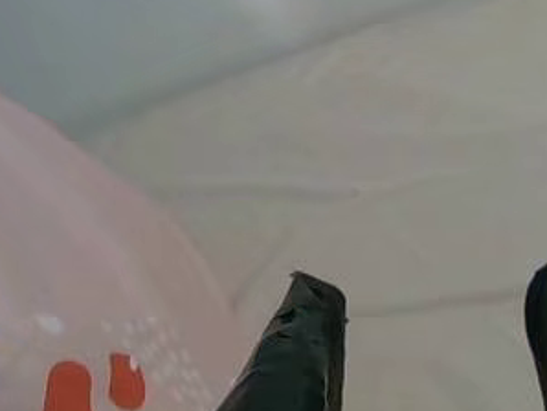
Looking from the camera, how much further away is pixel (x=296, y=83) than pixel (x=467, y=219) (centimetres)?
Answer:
22.2 centimetres.
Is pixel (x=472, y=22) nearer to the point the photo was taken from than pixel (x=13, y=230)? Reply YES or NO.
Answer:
NO.
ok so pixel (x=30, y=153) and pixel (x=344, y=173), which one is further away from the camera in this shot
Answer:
Pixel (x=344, y=173).
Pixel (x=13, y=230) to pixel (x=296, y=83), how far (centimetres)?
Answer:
55.3 centimetres.
